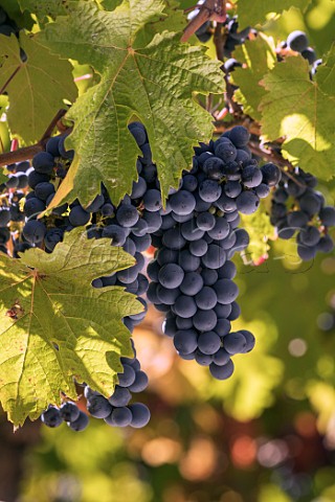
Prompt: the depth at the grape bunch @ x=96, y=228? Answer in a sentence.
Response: I'd say 24.1 inches.

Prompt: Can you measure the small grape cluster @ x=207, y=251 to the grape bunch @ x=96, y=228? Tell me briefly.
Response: Looks like 2.8 inches.

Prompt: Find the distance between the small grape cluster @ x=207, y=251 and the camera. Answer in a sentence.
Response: It's roughly 25.5 inches from the lens.

